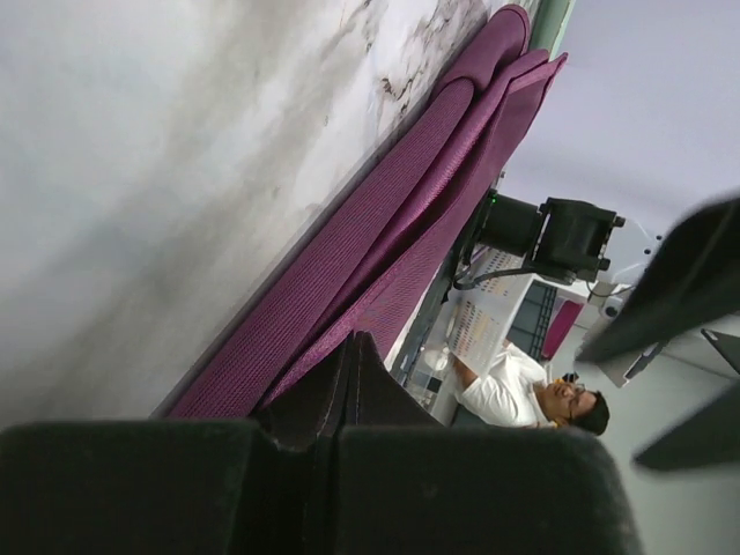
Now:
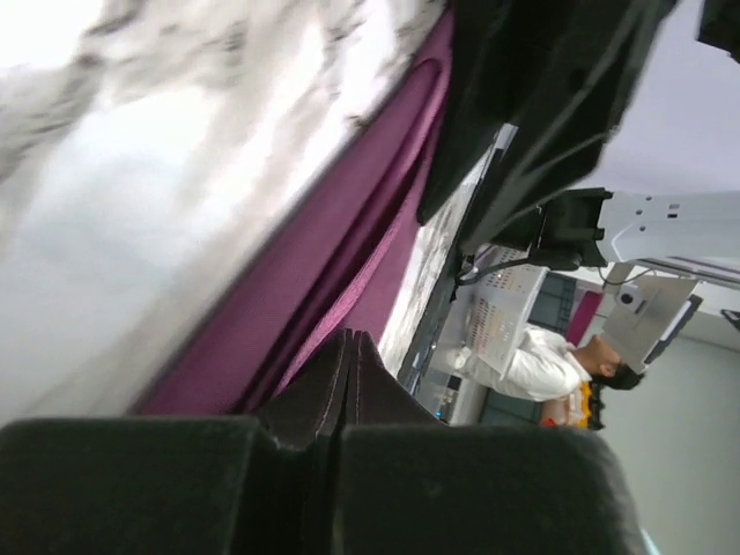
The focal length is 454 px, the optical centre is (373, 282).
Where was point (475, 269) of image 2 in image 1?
[470, 273]
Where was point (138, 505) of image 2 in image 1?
on the gripper
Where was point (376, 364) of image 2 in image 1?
on the gripper
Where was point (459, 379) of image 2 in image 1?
[439, 382]
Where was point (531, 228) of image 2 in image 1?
[529, 233]
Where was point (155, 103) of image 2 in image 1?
out of view
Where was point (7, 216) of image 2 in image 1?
out of view
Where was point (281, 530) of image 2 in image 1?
on the gripper
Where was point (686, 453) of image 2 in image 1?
hidden
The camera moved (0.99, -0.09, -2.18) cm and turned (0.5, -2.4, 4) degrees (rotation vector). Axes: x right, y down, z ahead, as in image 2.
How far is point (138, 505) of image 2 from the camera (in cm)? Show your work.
Match in image 1: it moves with the camera, so can't triangulate
Depth by eye ~ 3.0 cm
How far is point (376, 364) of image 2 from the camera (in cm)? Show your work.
Match in image 1: it moves with the camera, so can't triangulate
Depth by eye ~ 10.9 cm
